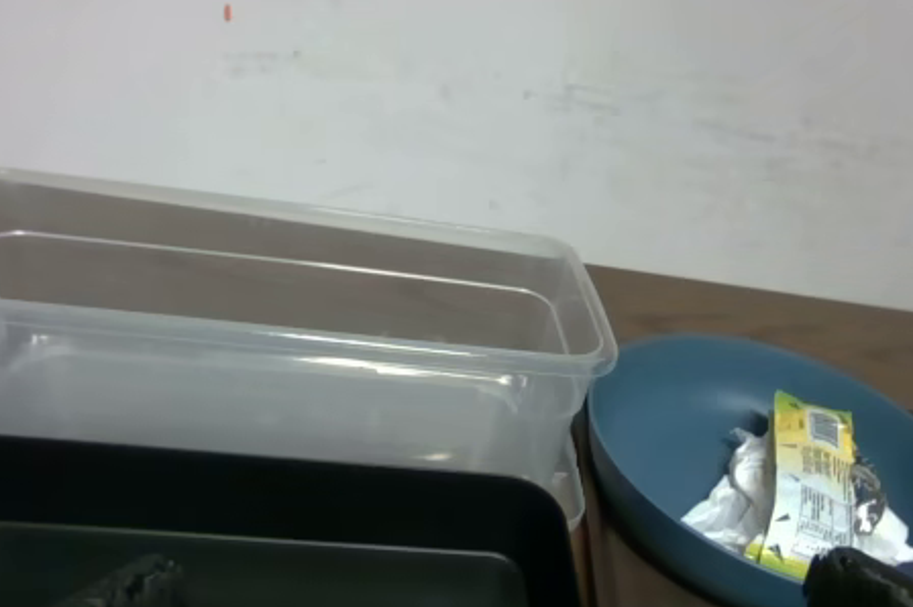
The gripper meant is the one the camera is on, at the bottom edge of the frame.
> The black tray at <382, 595> is on the left or the right of the end effector?
I'm going with left.
> how far in front of the tool tip is the black tray at <382, 595>, along the approach
(in m)
0.137 m from the fingertips.
> What's the tool-frame vertical offset between the gripper's line and the black tray at <382, 595>? (in m)
Offset is 0.145 m down.
